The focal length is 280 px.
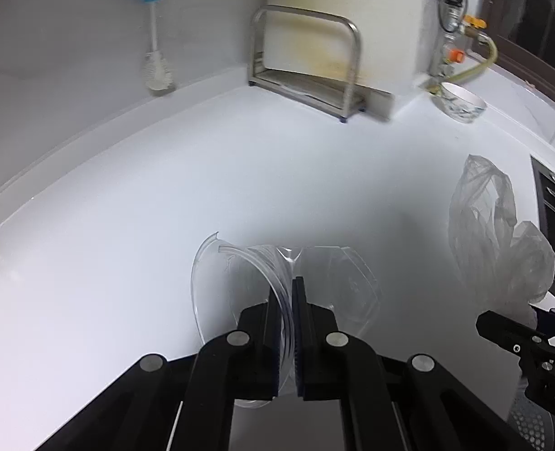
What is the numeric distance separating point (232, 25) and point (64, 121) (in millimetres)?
318

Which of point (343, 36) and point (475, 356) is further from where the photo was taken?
point (343, 36)

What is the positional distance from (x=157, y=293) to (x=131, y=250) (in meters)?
0.057

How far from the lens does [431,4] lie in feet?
1.120

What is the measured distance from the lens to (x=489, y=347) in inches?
7.41

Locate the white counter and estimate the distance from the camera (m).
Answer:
[151,206], 0.281 m

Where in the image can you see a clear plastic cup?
(332, 278)

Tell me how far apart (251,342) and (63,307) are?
0.753 feet

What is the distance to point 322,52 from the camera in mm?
370

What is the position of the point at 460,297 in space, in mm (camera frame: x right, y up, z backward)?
(180, -74, -226)

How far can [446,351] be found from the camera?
0.628 feet

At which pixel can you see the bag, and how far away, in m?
(495, 237), 0.137 m

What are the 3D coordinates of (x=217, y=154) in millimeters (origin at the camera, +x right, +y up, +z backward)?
(-77, 90, -344)

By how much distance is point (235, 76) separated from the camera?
0.468m

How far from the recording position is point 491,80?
472 millimetres

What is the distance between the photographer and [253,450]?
144 mm

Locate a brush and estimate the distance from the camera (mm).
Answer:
[155,56], 320 mm

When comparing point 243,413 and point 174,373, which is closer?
point 174,373

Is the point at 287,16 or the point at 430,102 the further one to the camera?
the point at 430,102

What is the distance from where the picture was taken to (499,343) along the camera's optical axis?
11.7 cm

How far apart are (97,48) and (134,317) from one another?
0.332 metres
